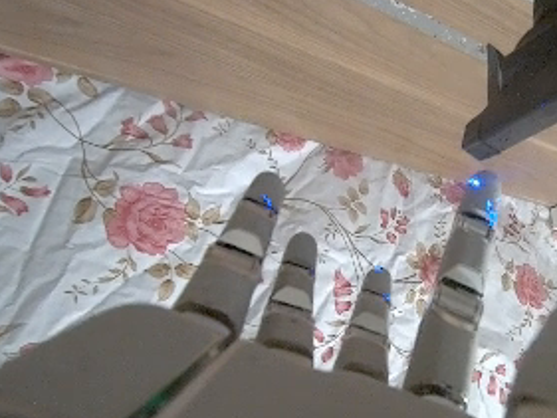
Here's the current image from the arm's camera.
farthest of the point at [355, 20] and the point at [183, 189]:
the point at [183, 189]
distance between the point at [222, 181] and the point at [50, 153]:
7 inches
distance from camera to the point at [524, 315]:
25 inches
est. distance the point at [183, 189] to the point at [482, 417]:
19 inches
deeper object, the point at [50, 153] vs the point at [294, 147]:
the point at [294, 147]
depth of the point at [222, 181]:
24 inches
3D dist the point at [524, 315] to the point at [355, 20]:
20 inches
the point at [482, 417] depth:
22 inches
